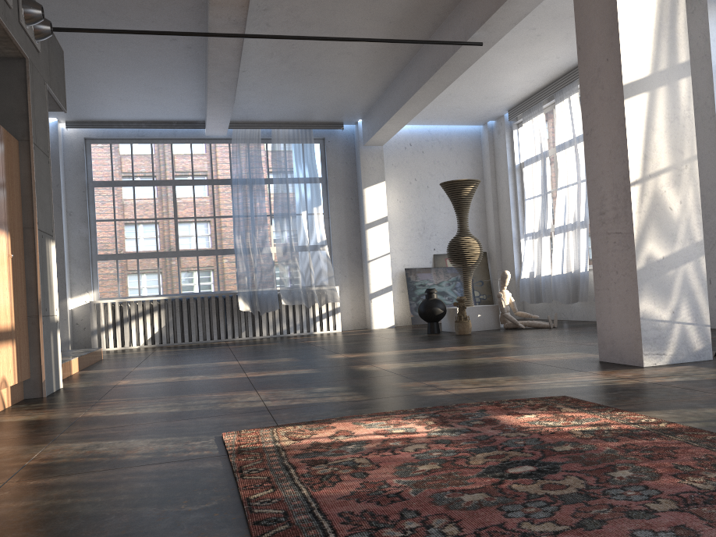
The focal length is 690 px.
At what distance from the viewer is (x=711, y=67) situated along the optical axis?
7.48 m

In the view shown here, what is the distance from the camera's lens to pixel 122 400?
5034 millimetres

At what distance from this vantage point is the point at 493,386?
434cm

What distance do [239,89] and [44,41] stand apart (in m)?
4.65

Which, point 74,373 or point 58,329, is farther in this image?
point 74,373

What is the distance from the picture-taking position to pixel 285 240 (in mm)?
12873

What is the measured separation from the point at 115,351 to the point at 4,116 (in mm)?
6526

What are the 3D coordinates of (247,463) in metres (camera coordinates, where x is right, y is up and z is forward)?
(-0.42, -0.75, 2.69)

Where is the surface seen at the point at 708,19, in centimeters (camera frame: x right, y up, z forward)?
(390, 277, 749)

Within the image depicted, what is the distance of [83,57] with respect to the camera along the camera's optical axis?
365 inches

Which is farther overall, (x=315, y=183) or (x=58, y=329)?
(x=315, y=183)

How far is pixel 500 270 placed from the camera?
13.7 metres

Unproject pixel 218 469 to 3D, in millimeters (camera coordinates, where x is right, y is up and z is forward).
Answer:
(-533, -773, 2689)

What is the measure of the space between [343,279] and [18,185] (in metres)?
8.21

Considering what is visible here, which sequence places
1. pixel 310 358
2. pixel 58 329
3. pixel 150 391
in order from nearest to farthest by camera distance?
pixel 150 391, pixel 58 329, pixel 310 358

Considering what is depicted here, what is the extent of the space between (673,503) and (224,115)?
32.8ft

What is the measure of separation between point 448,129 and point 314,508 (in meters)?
12.7

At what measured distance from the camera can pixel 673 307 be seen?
4831 mm

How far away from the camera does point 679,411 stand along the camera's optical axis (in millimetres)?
3091

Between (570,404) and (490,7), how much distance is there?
16.7 ft

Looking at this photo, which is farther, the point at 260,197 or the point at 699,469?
the point at 260,197

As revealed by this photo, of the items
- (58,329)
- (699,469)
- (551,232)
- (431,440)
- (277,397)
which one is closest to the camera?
(699,469)

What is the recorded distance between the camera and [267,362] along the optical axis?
290 inches
